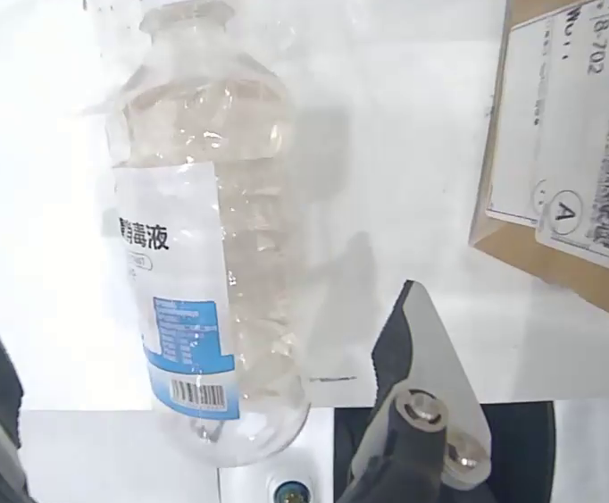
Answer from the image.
Which lies at the greater depth: the spot at x=408, y=416 or the bottle near x=206, y=221?
bottle near x=206, y=221
Give an estimate of the distance between the bottle near x=206, y=221 and the spot at x=542, y=438. (Unit: inches) Just the number.
26.8
Does the spot at x=530, y=192 appear closer to the camera than the spot at x=128, y=497 in this picture? Reply YES or NO.
YES
